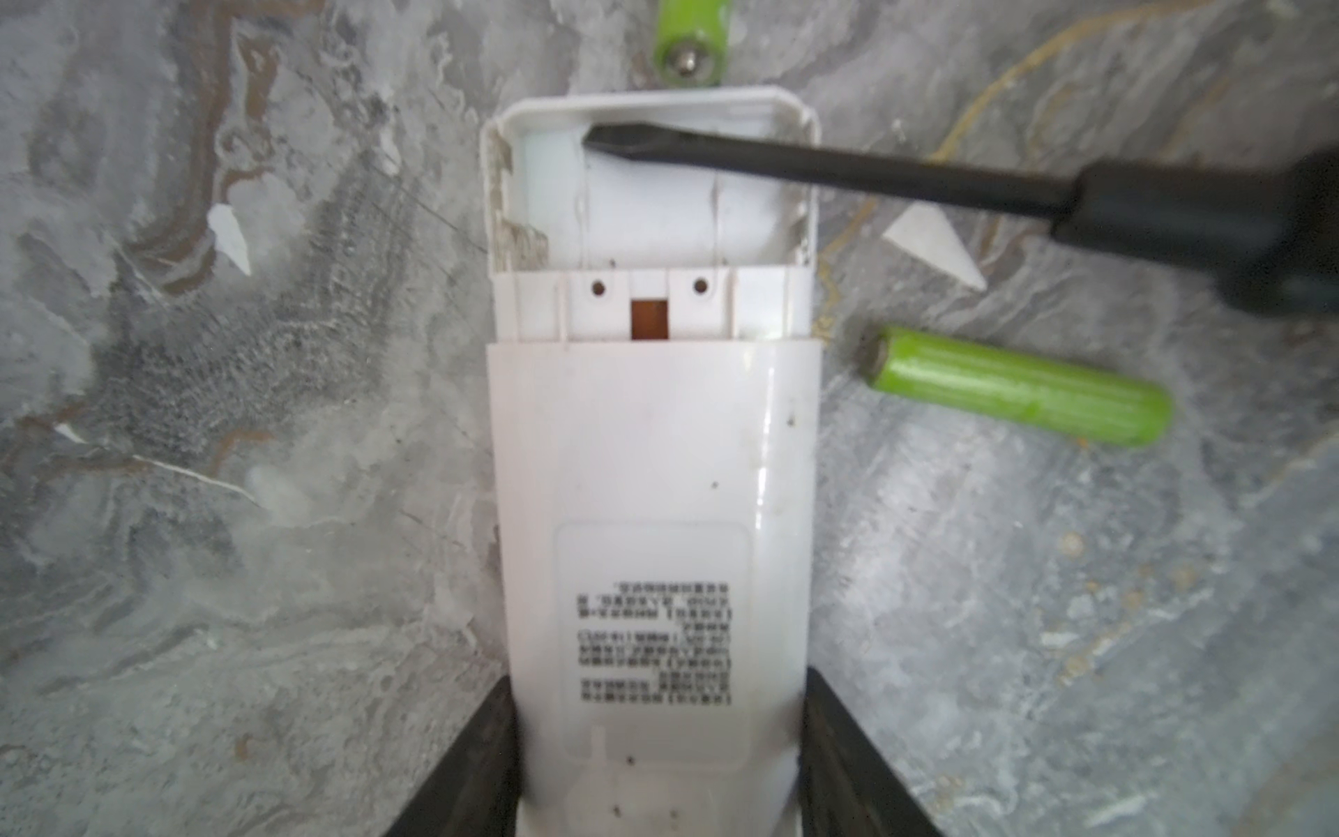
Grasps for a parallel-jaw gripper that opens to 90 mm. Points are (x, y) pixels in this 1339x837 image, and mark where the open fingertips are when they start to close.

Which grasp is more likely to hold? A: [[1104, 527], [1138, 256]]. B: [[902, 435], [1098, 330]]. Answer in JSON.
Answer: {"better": "A", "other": "slips"}

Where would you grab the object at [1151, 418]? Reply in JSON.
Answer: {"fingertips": [[961, 482], [1034, 278]]}

